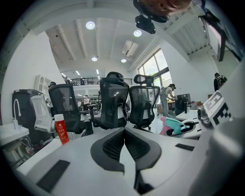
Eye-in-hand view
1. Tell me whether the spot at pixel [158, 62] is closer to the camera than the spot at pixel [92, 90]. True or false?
true
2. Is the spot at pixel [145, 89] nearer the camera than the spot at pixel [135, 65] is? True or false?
true
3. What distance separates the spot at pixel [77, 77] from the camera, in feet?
16.6 feet
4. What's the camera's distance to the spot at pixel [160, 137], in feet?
0.2 feet
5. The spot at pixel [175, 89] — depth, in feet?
7.9 feet
